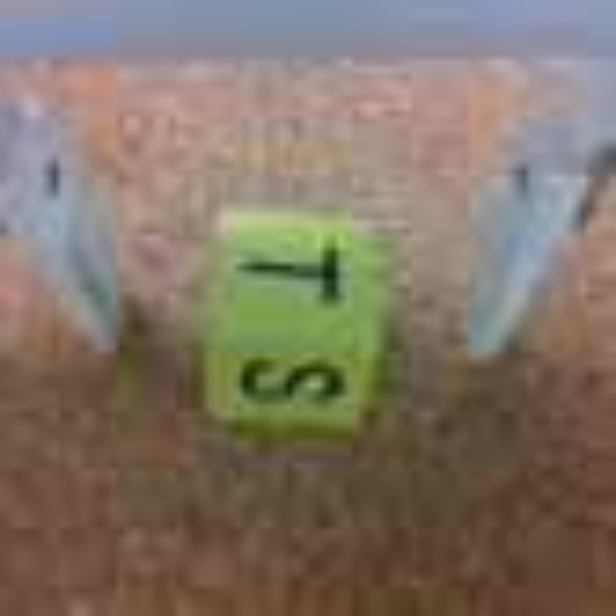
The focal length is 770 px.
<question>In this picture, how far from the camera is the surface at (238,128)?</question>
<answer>Around 23.4 cm.</answer>
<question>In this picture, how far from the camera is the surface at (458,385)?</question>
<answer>Around 18.5 cm.</answer>
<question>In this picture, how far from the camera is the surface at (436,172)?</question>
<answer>Around 23.0 cm.</answer>
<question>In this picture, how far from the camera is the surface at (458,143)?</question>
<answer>Around 23.9 cm.</answer>
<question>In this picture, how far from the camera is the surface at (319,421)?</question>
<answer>Around 17.3 cm.</answer>
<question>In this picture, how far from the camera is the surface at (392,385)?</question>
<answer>Around 18.3 cm.</answer>
